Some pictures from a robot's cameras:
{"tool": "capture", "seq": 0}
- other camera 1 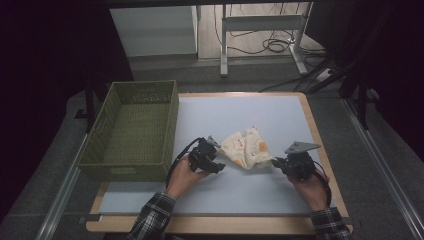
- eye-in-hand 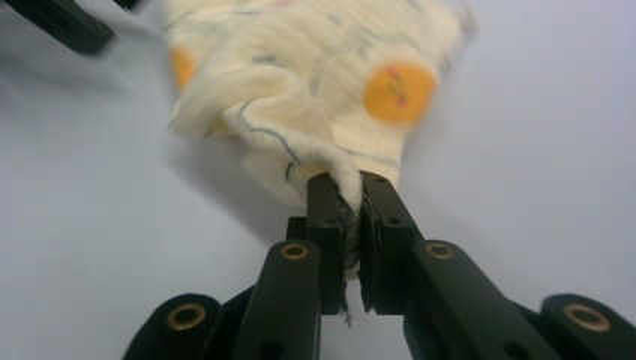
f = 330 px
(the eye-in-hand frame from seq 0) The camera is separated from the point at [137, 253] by 6 inches.
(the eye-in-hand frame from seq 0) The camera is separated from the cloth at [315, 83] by 6 inches.
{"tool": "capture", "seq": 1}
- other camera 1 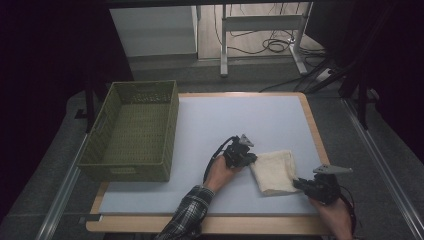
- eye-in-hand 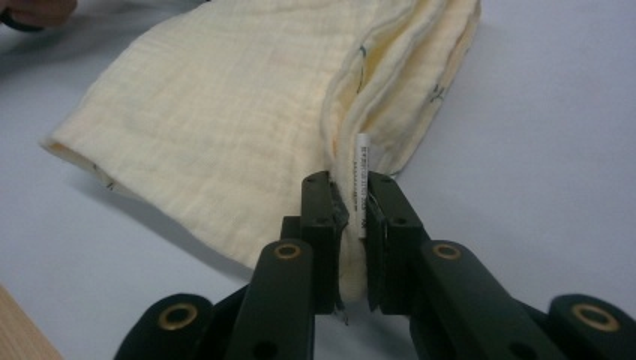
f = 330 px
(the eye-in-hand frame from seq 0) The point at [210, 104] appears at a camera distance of 5 inches.
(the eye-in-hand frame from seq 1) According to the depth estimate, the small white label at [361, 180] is 4 inches from the camera.
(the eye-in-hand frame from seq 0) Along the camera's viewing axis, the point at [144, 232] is 6 inches out.
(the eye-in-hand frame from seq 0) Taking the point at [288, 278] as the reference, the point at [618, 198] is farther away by 4 inches.
